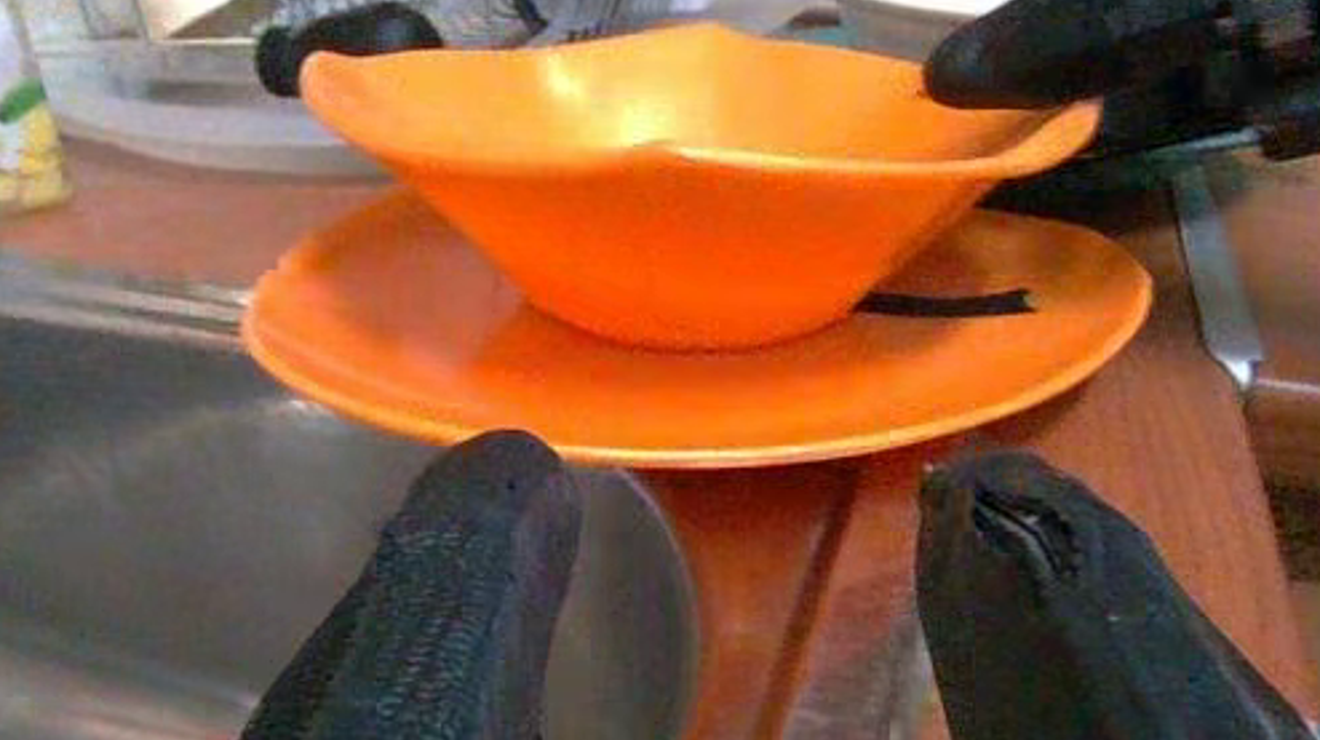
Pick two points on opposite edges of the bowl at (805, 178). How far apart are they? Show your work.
Actual span ≈ 12.9 cm
Edge pixels: (435, 207), (1063, 159)
Apparent span = √((1063 - 435)² + (207 - 159)²) = 630 px
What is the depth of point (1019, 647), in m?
0.08
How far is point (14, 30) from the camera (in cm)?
38.0
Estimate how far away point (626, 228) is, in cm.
20.6
